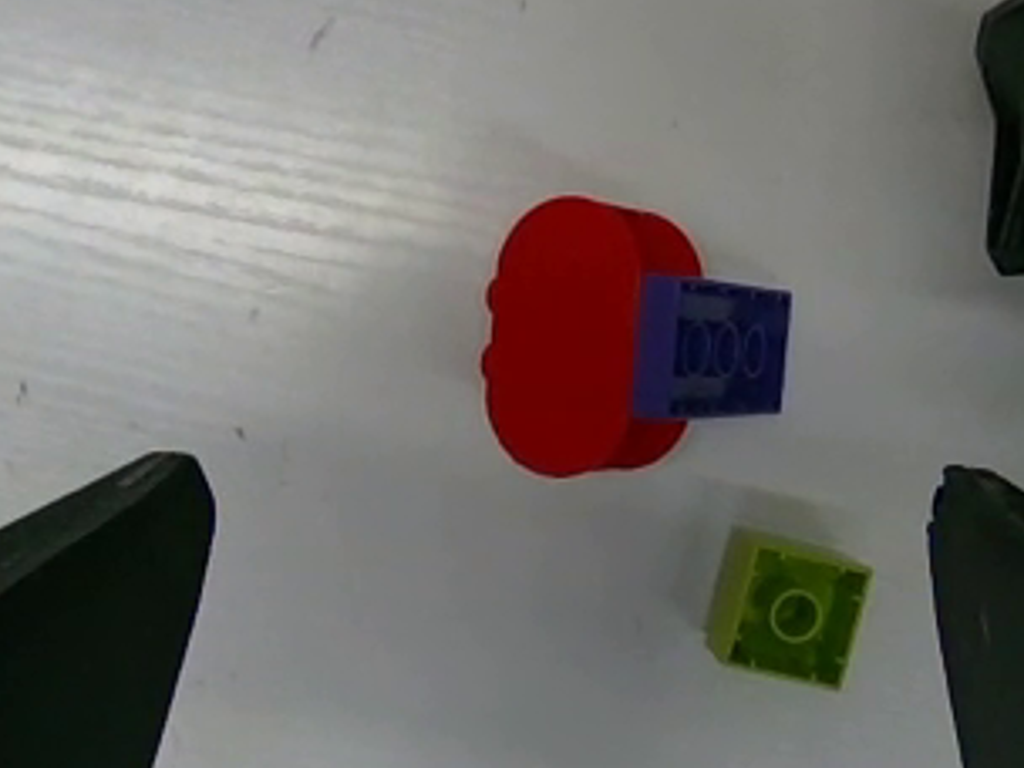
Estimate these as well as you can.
If one sentence says the small lime-green lego at pixel column 789, row 601 is not left of centre and another says the small lime-green lego at pixel column 789, row 601 is not right of centre, which sentence is wrong, the second or the first?
Answer:
the second
Where would you grab the small lime-green lego at pixel column 789, row 601, its left or right side, to pull it in toward the middle of the image?
Answer:
left
If you push the dark blue lego at pixel column 709, row 338 toward the centre of the photo, on which side of it are you, right or left?
Answer:
right
